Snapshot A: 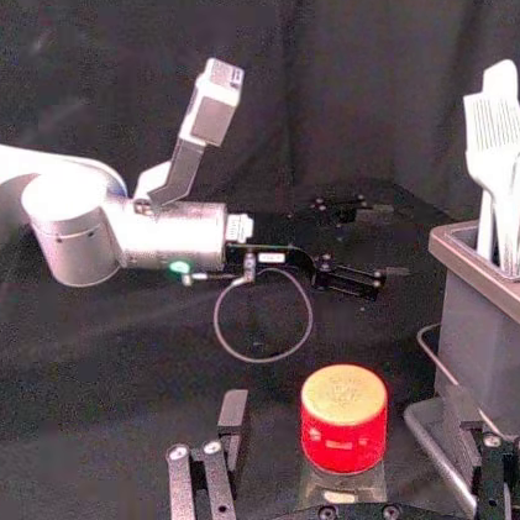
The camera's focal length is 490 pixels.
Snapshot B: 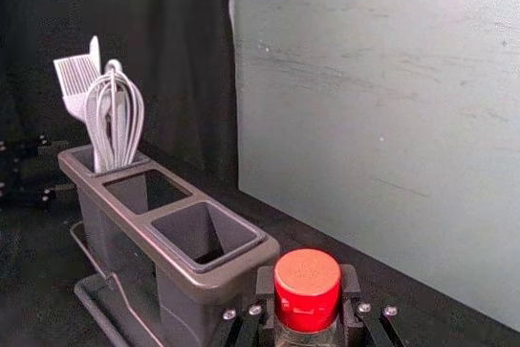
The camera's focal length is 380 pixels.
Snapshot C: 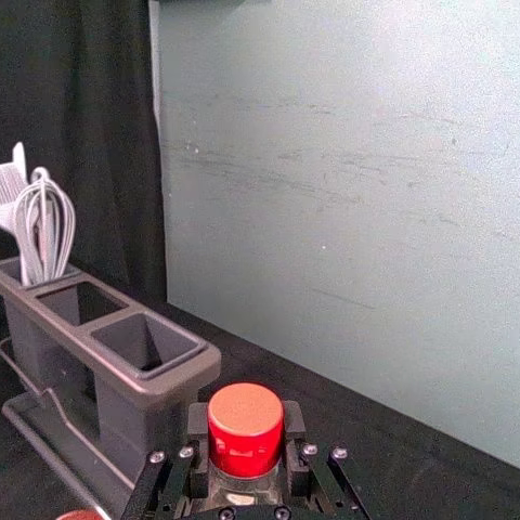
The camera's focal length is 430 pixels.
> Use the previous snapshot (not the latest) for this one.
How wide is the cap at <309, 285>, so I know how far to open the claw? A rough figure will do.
1 inch
